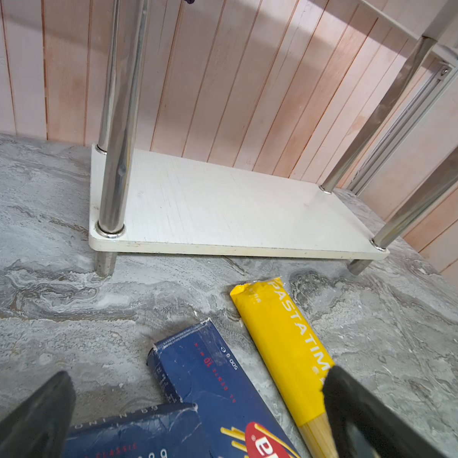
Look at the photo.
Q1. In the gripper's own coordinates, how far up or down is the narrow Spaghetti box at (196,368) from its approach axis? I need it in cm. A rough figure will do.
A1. 11 centimeters down

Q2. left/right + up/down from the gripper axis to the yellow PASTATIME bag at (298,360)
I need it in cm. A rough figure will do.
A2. 11 centimeters right / 15 centimeters down

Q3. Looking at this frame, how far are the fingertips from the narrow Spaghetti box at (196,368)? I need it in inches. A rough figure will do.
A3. 6 inches

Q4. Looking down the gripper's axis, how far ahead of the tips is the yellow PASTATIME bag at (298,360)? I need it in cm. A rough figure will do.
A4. 13 centimeters

